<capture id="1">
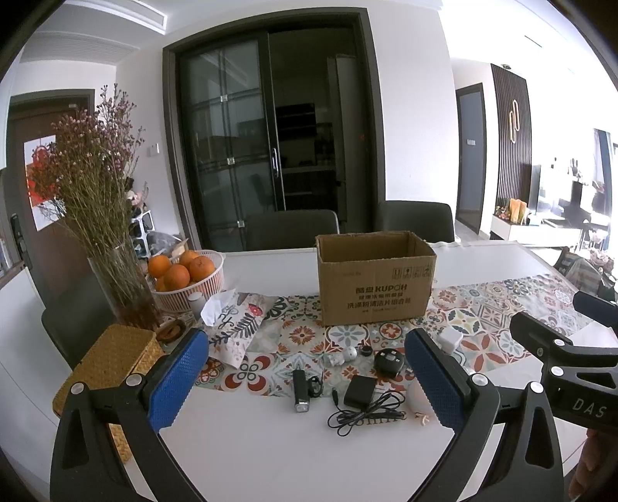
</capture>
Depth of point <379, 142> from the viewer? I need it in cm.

138.1 cm

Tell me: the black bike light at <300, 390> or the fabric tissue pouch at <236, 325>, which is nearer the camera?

the black bike light

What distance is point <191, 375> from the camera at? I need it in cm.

8.6 cm

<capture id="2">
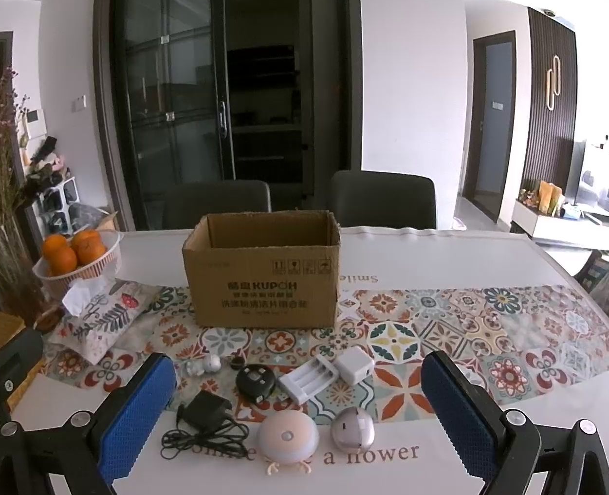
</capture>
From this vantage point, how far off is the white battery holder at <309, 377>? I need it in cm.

38.7 cm

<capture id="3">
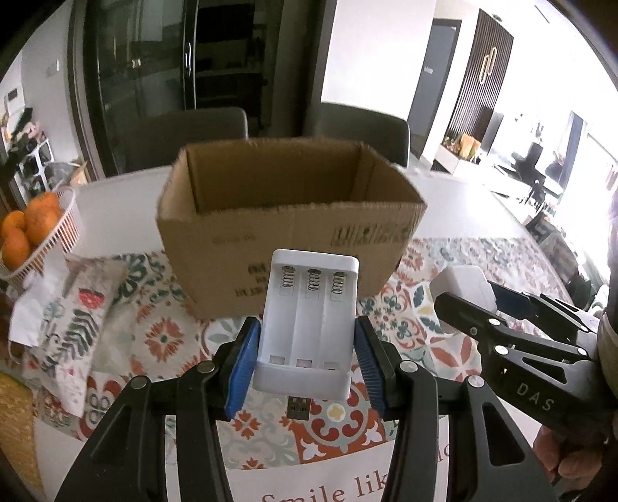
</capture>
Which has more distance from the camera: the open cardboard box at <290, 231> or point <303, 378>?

the open cardboard box at <290, 231>

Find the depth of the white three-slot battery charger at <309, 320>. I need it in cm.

11.8 cm

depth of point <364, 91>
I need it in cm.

109.9 cm

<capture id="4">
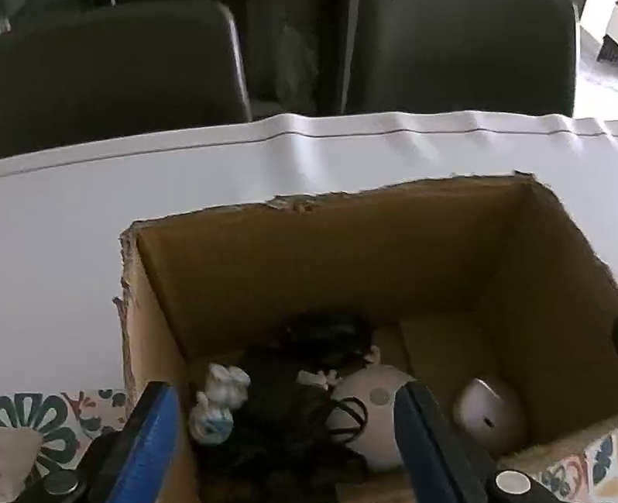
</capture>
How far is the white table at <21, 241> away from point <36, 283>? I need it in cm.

6.0 cm

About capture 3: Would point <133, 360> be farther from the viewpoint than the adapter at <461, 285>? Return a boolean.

true

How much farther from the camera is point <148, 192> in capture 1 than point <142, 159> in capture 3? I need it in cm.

112.0 cm

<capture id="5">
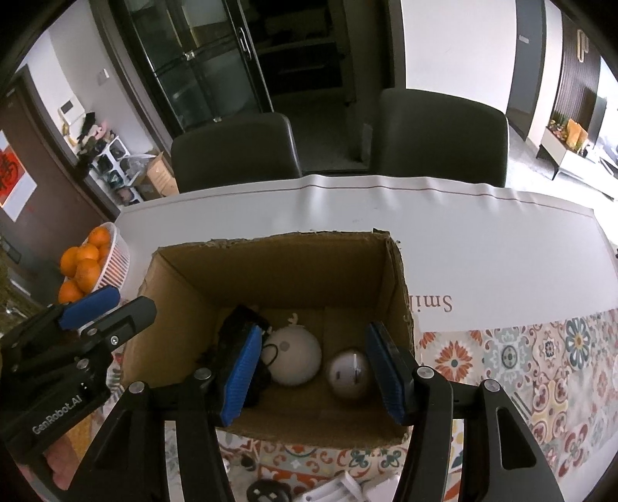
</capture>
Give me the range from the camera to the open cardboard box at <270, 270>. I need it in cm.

22.4 cm

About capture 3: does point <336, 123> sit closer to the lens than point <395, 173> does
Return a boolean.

false

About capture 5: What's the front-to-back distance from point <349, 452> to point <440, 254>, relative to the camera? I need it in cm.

11.0 cm

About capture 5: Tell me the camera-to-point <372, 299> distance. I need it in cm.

26.2 cm

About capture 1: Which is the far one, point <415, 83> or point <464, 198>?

point <464, 198>

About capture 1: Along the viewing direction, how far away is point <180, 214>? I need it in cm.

170.3 cm

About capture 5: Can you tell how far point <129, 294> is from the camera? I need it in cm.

39.0 cm

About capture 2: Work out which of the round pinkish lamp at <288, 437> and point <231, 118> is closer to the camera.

the round pinkish lamp at <288, 437>

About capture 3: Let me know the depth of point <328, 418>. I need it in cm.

20.5 cm

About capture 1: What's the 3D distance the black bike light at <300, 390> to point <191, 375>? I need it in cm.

28.8 cm

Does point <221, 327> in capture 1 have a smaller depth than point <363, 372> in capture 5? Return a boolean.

false

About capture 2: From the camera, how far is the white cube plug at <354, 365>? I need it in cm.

37.9 cm

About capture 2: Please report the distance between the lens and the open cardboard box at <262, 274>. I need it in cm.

43.0 cm

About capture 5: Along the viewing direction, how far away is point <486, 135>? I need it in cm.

41.3 cm

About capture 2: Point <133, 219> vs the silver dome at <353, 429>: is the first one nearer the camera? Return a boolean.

false

